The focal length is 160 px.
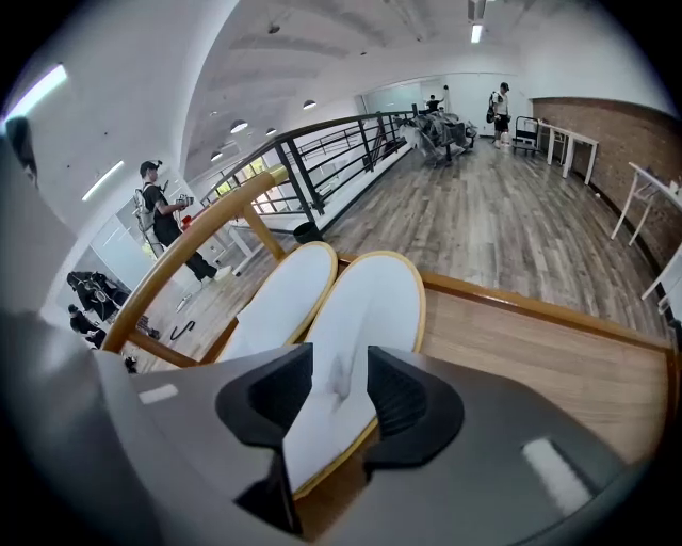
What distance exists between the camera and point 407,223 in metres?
1.340

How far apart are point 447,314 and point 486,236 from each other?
1.307 metres

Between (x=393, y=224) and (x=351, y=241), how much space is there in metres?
0.420

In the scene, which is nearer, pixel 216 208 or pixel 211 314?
pixel 216 208

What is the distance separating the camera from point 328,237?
1585mm

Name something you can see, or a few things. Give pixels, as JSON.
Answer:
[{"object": "bench", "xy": [513, 347]}]

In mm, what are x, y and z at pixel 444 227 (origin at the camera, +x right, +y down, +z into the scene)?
(830, -314, 1153)

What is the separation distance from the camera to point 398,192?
72.05 inches

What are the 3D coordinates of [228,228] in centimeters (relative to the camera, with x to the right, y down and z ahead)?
(-115.5, -38.5, 142.3)

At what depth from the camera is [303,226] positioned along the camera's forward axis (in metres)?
1.402

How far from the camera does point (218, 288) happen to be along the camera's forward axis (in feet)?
5.381

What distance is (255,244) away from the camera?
2.087 m

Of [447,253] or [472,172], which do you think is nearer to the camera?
[447,253]

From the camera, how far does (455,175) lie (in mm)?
1758

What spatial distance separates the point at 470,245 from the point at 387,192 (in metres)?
1.294

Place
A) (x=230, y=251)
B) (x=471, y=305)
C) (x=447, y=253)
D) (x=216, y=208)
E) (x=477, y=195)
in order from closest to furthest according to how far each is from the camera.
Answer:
(x=471, y=305) < (x=216, y=208) < (x=447, y=253) < (x=477, y=195) < (x=230, y=251)

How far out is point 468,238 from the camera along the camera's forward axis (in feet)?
3.283

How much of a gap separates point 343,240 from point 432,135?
3.411 m
